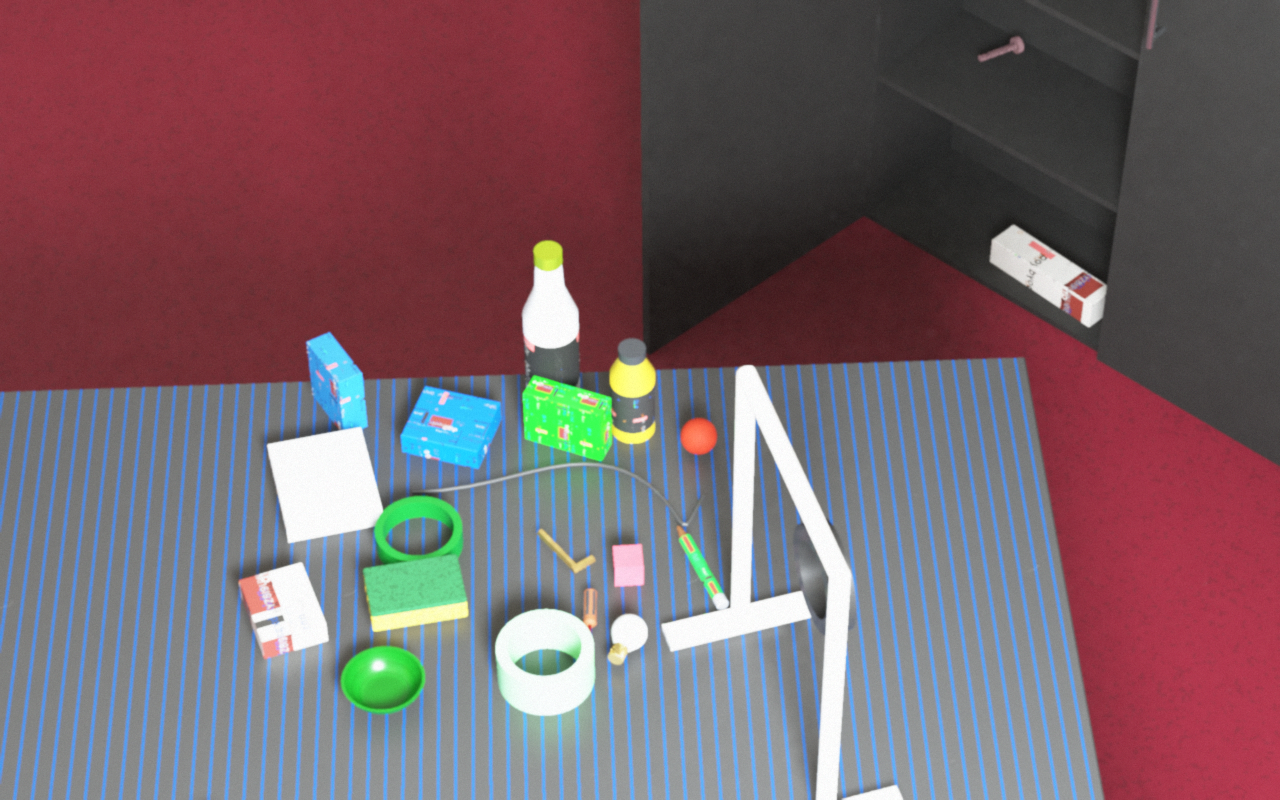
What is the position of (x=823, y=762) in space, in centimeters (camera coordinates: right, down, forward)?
(17.6, 34.7, 293.0)

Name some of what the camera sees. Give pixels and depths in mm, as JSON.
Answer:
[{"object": "box", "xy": [283, 610], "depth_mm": 3169}]

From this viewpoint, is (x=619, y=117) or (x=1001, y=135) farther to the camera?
(x=619, y=117)

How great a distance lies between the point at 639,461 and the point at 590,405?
91 mm

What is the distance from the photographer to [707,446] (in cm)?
333.6

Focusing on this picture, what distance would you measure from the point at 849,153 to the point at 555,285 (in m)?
1.24

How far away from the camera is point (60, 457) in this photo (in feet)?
11.03

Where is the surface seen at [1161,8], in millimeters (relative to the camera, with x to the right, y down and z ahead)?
(658, -494, 3858)

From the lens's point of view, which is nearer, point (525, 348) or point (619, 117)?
point (525, 348)

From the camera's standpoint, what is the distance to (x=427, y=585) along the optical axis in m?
3.19

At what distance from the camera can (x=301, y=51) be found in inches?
189.77

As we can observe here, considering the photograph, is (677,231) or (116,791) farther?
(677,231)

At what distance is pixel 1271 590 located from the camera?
403.6 centimetres

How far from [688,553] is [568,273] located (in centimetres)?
127.8

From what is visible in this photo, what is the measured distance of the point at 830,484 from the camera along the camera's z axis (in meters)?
3.33

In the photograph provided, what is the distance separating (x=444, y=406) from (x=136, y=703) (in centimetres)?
49.3

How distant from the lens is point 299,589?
3189 mm

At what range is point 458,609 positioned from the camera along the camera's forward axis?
3.19m
